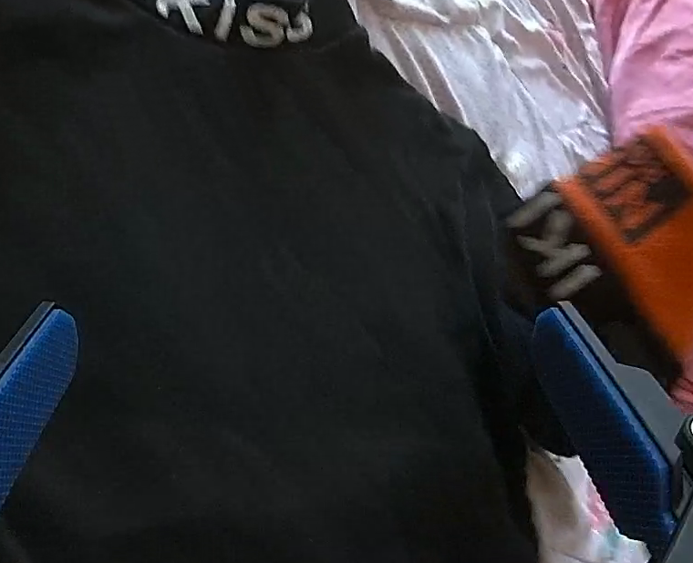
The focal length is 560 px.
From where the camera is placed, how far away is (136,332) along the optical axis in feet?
0.559

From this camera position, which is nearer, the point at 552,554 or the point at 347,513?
the point at 347,513

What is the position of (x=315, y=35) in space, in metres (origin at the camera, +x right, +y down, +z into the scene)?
(-0.014, -0.116, 0.248)

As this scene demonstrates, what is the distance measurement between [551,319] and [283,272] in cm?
12.8

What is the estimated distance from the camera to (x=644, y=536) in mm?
72

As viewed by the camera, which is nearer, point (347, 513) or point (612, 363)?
point (612, 363)

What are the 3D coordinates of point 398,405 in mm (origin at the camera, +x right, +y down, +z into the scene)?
(24, 58, 254)

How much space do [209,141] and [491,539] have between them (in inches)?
9.47

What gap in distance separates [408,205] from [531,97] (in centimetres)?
23.1

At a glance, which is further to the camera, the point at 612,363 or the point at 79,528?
the point at 79,528

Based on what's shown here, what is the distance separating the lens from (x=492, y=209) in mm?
338

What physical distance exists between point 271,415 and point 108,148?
11.1 cm

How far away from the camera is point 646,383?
0.089 m

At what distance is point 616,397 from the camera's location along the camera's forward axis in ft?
0.286

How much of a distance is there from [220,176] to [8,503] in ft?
0.450

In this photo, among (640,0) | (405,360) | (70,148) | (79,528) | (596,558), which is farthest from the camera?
(640,0)

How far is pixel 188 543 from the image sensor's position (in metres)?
0.162

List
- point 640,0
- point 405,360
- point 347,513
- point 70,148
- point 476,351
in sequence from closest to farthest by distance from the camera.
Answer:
point 70,148, point 347,513, point 405,360, point 476,351, point 640,0

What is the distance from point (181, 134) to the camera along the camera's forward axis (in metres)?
0.194

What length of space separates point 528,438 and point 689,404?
1.156ft

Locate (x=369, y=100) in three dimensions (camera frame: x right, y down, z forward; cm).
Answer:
(1.2, -9.1, 27.4)

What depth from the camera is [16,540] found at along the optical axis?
0.124m

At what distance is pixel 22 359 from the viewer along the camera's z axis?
8.8 centimetres
